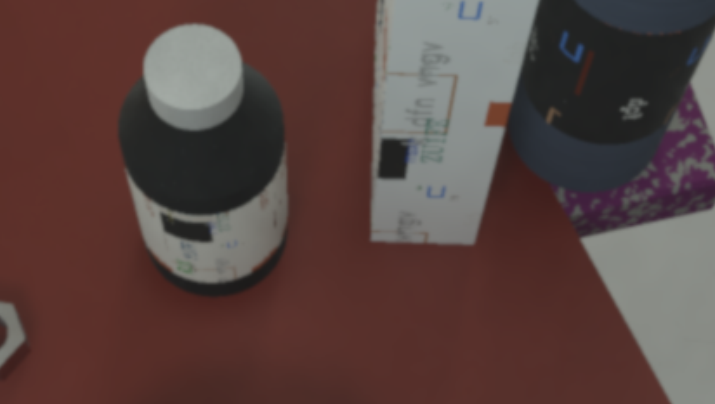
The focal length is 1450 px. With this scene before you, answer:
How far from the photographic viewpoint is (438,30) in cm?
41.9

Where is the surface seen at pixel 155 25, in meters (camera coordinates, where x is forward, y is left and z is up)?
(0.594, 0.083, 0.072)

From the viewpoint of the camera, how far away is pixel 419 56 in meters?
0.432

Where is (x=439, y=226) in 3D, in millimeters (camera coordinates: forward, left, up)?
(542, -31, -9)

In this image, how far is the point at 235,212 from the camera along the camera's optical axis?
481mm

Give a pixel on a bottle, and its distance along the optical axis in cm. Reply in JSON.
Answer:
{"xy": [205, 163], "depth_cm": 45.9}

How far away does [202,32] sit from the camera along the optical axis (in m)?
0.450

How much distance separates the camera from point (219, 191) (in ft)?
1.529

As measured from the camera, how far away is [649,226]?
4.083ft

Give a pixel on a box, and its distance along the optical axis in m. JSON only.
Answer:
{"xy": [452, 37], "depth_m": 0.422}

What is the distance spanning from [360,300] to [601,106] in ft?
0.378

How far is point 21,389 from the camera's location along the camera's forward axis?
1.727 ft

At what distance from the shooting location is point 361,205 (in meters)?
0.562
